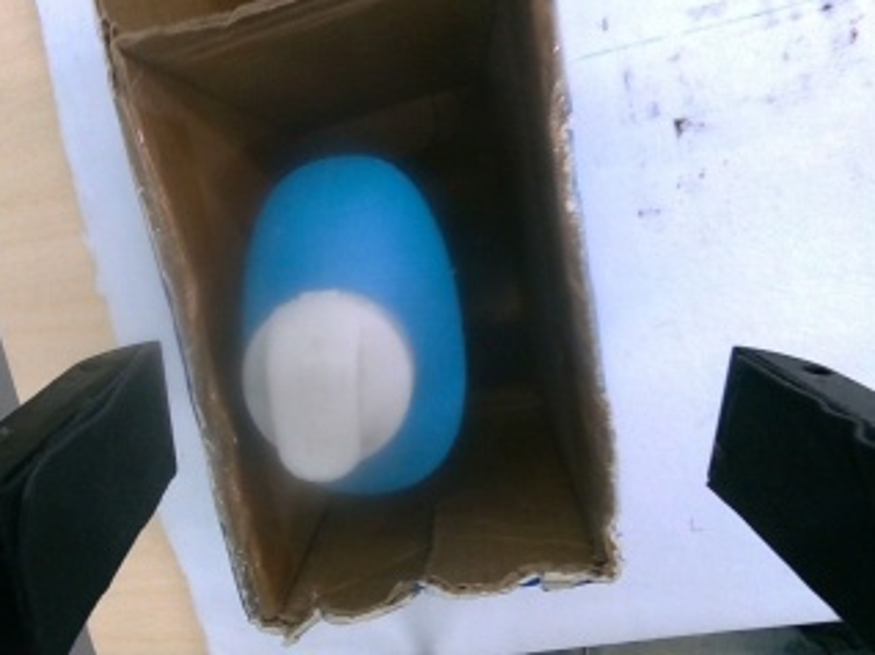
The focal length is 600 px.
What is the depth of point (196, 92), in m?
0.17
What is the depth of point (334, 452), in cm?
10.5
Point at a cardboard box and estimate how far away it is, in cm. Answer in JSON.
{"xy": [265, 83], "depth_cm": 18.6}
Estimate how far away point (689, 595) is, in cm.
30.5
